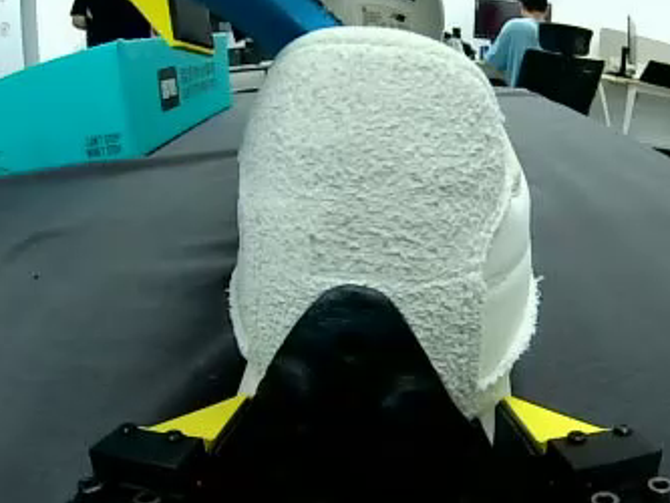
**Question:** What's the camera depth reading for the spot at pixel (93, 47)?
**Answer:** 14.6 inches

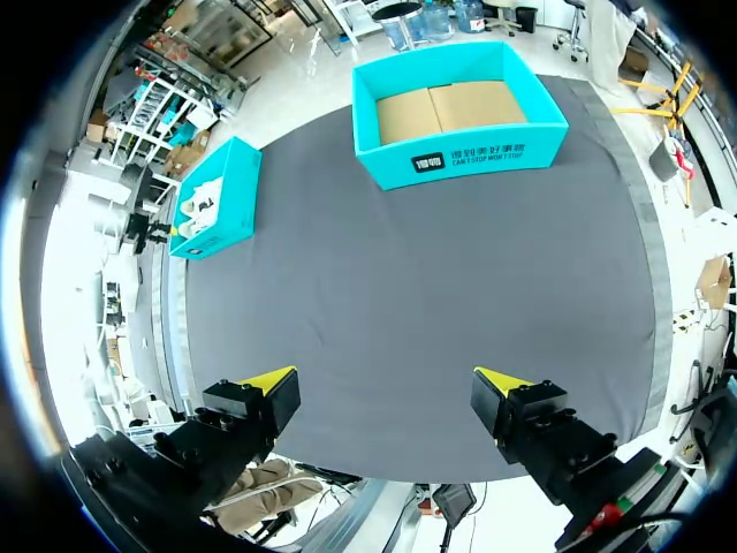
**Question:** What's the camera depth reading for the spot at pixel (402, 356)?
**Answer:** 17.8 inches

